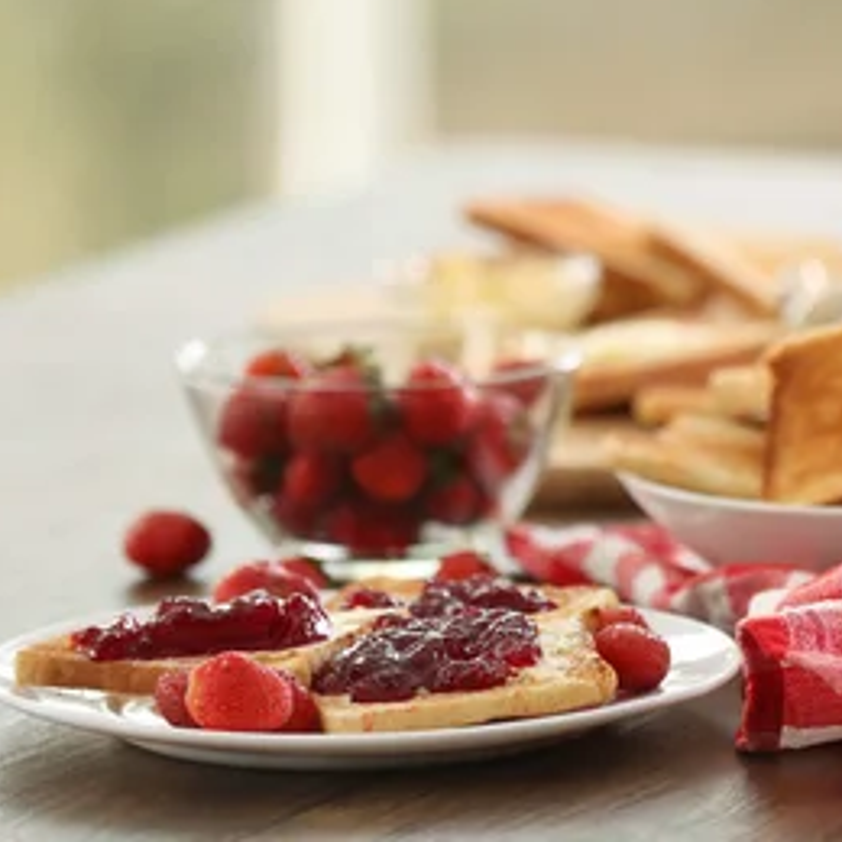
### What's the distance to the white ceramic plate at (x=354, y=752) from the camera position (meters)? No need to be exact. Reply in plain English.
About 1.4 metres.

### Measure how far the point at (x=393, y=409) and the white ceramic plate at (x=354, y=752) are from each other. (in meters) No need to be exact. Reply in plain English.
Just about 0.3 metres.

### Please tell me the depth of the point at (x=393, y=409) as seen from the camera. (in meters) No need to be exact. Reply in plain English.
Approximately 1.7 metres.

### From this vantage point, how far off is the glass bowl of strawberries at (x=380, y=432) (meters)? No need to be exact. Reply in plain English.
Looks like 1.7 metres.

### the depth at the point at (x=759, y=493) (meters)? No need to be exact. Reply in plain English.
Maybe 1.6 metres.

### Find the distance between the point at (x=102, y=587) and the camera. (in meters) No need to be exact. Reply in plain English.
I'd estimate 1.7 metres.

